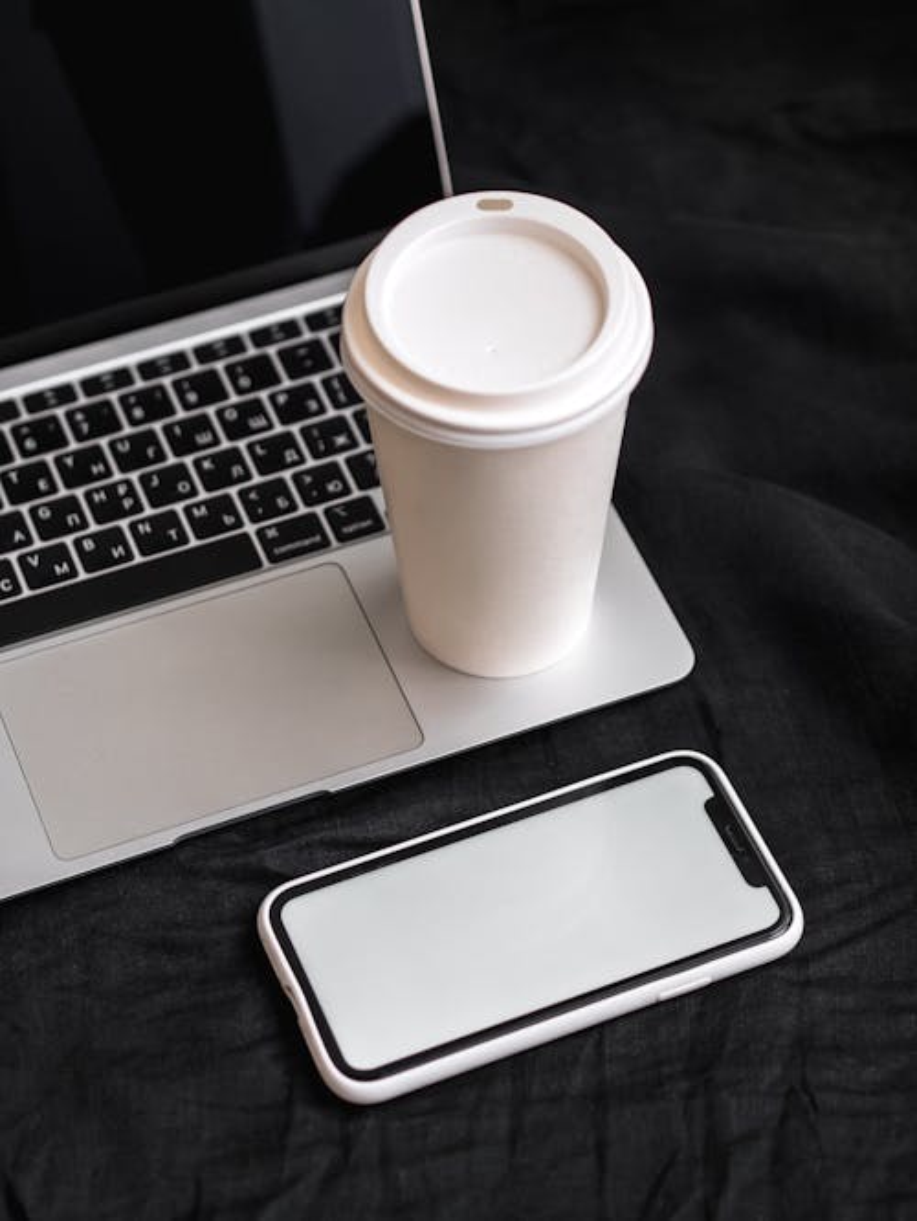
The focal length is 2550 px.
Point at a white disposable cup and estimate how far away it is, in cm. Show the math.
Position in the image: (496, 418)
Endpoints: (496, 195), (499, 675)
Size in pixels = sqrt((499 - 496)**2 + (675 - 195)**2) = 480 px
Physical size ~ 12.9 cm
Distance from the camera = focal length * physical size / size in pixels = 2550 * 12.9 / 480 = 68.5 cm
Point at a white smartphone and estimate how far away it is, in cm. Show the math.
Position in the image: (527, 924)
Endpoints: (292, 998), (765, 847)
Size in pixels = sqrt((765 - 292)**2 + (998 - 847)**2) = 497 px
Physical size ~ 14.5 cm
Distance from the camera = focal length * physical size / size in pixels = 2550 * 14.5 / 497 = 74.4 cm
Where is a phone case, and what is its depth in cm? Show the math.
Position in the image: (534, 1025)
Endpoints: (299, 1025), (784, 879)
Size in pixels = sqrt((784 - 299)**2 + (1025 - 879)**2) = 506 px
Physical size ~ 14.4 cm
Distance from the camera = focal length * physical size / size in pixels = 2550 * 14.4 / 506 = 72.6 cm
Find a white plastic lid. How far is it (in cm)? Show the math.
Position in the image: (497, 319)
Endpoints: (343, 330), (648, 312)
Size in pixels = sqrt((648 - 343)**2 + (330 - 312)**2) = 306 px
Physical size ~ 8.0 cm
Distance from the camera = focal length * physical size / size in pixels = 2550 * 8.0 / 306 = 66.7 cm
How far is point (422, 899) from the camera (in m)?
0.749
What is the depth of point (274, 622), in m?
0.792
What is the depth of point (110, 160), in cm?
78.9
